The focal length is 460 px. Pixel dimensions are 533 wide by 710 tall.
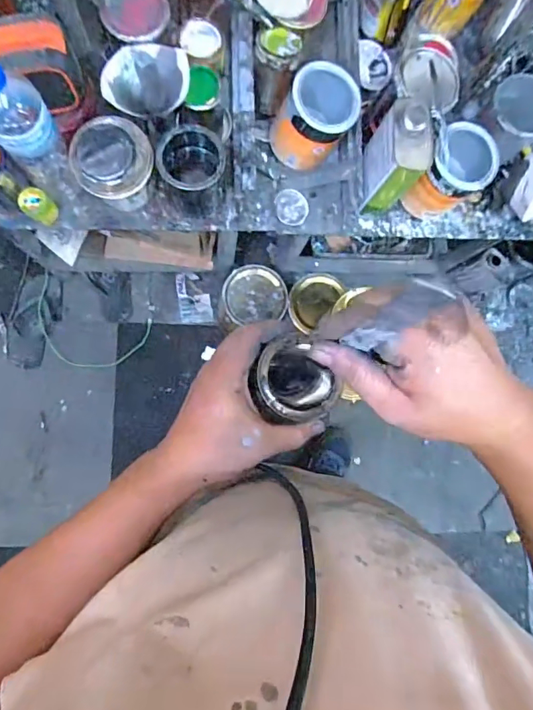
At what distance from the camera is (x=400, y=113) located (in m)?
0.652

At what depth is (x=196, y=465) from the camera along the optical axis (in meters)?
0.359

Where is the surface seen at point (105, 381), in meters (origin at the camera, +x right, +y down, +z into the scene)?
(-0.438, 0.073, 1.255)

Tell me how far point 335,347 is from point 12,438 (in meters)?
1.192

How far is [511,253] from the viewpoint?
1233mm

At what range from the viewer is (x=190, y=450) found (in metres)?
0.361

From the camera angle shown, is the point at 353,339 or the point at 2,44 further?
the point at 2,44

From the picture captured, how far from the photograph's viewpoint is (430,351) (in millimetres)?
252

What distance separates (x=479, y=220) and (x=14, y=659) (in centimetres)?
89.3

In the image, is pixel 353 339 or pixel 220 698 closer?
pixel 220 698

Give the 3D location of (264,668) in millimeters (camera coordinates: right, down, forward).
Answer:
(-1, 142, 210)

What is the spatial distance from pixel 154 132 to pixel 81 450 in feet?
2.816

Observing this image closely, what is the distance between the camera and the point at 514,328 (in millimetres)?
1406

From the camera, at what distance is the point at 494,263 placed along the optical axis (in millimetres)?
1245

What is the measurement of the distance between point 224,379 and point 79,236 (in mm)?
767

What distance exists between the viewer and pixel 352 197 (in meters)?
0.762

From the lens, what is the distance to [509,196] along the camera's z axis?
0.826 metres

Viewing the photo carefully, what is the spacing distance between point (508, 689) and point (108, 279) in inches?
49.75

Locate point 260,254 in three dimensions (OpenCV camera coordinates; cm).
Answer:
(-1.8, -29.3, 135.0)

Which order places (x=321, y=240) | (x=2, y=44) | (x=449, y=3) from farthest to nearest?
(x=321, y=240) > (x=449, y=3) > (x=2, y=44)

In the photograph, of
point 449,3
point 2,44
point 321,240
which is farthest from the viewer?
point 321,240

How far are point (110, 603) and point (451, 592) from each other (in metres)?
0.206
